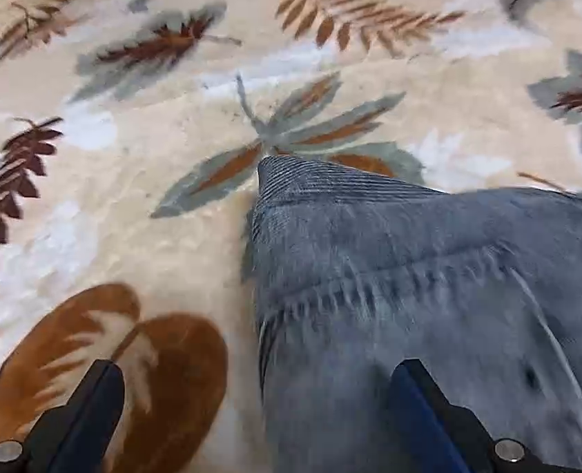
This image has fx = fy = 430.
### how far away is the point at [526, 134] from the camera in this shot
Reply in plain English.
From the viewpoint of this photo, the point at [526, 134] is 25.1 centimetres away.

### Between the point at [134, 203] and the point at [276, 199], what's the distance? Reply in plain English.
The segment joining the point at [134, 203] and the point at [276, 199] has a length of 11.3 centimetres.

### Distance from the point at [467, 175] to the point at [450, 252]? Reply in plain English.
Between the point at [450, 252] and the point at [467, 175], the distance is 11.5 centimetres.

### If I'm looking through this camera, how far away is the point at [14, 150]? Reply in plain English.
The z-distance from the camera to the point at [14, 150] is 28.0 centimetres.

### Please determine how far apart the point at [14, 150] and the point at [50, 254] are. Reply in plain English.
The direct distance between the point at [14, 150] and the point at [50, 254] works out to 12.2 centimetres.

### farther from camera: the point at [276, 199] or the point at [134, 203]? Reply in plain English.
As for the point at [276, 199] and the point at [134, 203], the farther away is the point at [134, 203].

